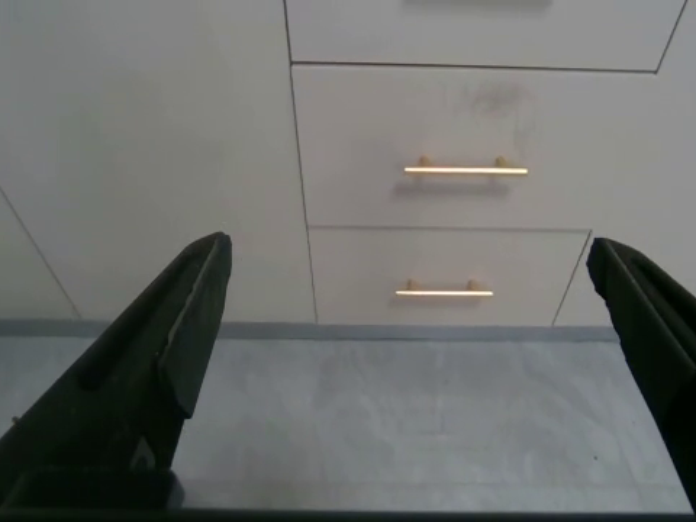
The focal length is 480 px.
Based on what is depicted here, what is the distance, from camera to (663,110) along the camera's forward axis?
1.748 feet

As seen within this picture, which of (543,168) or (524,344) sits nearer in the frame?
(543,168)

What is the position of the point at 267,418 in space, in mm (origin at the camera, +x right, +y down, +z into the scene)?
(-128, 254, 772)

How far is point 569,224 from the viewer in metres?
0.655

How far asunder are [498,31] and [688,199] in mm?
377

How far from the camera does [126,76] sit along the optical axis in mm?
526

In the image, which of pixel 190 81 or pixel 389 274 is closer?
pixel 190 81

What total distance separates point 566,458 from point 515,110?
519 millimetres

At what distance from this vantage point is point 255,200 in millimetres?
633

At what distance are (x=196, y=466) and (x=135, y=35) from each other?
0.587m

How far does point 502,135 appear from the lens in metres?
0.561

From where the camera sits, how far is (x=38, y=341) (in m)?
0.914

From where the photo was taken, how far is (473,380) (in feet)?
2.598

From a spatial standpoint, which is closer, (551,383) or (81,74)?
(81,74)

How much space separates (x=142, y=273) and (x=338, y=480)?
43.0 cm

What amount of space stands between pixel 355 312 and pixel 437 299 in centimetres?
13.6

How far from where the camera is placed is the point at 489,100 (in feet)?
1.742

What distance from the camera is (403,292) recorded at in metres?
0.744

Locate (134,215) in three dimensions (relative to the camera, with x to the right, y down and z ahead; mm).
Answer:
(-290, -62, 665)

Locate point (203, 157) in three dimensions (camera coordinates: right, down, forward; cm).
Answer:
(-17.5, -12.7, 59.2)

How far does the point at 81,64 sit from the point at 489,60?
0.435 metres
